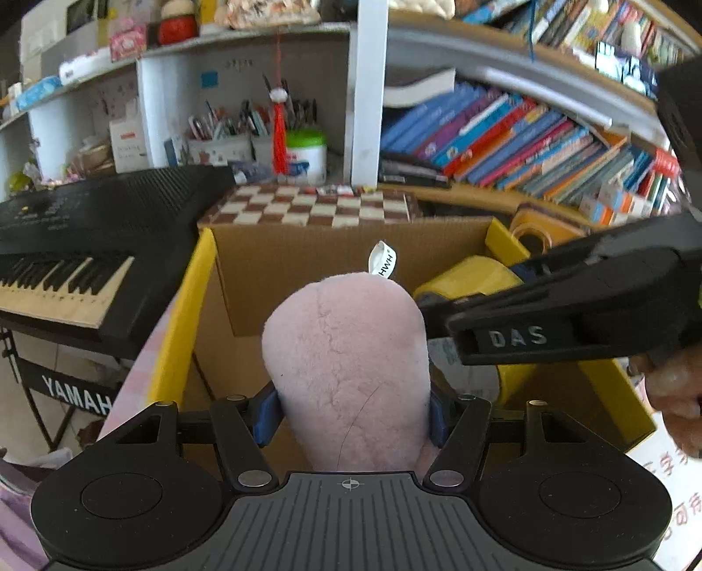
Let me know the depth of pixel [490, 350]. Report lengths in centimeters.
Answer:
about 10 centimetres
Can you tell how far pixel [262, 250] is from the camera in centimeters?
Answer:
about 25 centimetres
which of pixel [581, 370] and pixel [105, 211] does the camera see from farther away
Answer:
pixel [105, 211]
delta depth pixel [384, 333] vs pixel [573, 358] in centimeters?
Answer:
about 4 centimetres
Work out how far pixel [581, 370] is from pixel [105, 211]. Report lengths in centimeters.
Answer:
about 64 centimetres
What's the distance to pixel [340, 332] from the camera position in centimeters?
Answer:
about 11 centimetres
